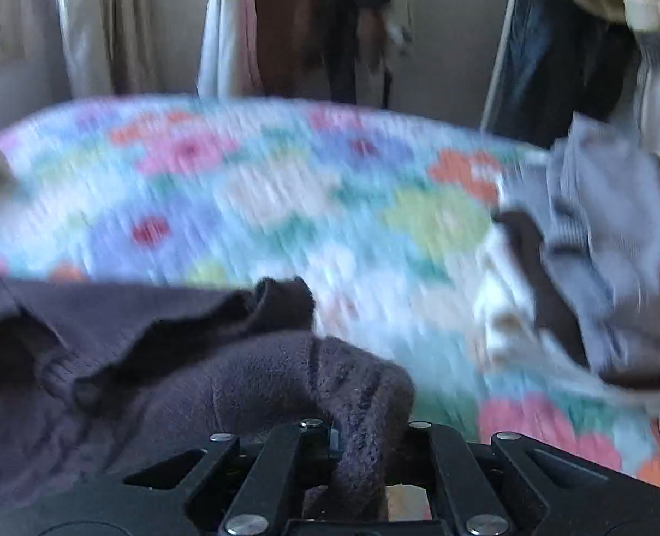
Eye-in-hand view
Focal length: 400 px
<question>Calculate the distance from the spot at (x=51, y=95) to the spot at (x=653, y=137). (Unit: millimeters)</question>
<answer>1859</answer>
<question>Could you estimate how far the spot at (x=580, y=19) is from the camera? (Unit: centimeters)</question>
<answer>67.3</answer>
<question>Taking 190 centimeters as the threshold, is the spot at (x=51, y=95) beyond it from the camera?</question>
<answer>No</answer>
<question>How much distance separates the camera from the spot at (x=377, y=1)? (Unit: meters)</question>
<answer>0.775</answer>
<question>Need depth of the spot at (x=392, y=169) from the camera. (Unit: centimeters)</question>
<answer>52.0</answer>
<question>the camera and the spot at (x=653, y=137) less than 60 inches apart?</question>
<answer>Yes</answer>
